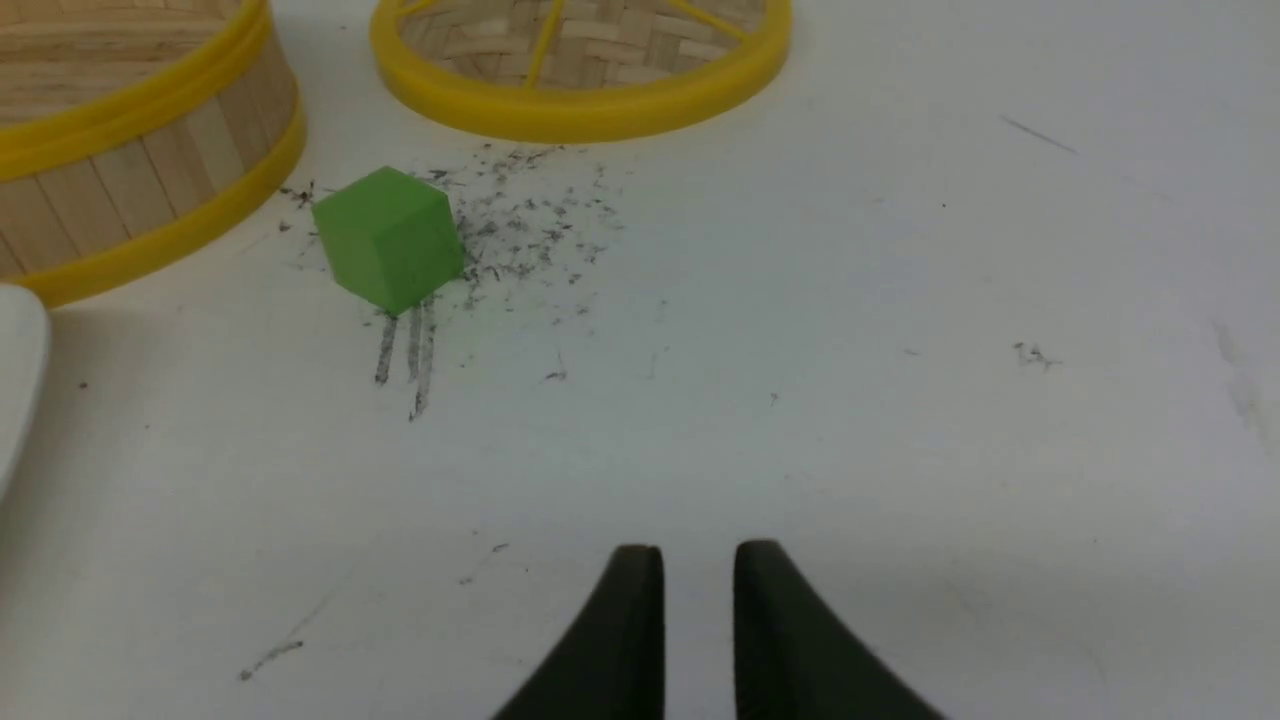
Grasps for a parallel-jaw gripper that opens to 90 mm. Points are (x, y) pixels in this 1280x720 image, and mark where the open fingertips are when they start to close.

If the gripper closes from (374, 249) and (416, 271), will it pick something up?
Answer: No

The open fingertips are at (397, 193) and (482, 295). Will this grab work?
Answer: Yes

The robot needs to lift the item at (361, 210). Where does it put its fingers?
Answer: [[295, 259], [496, 263]]

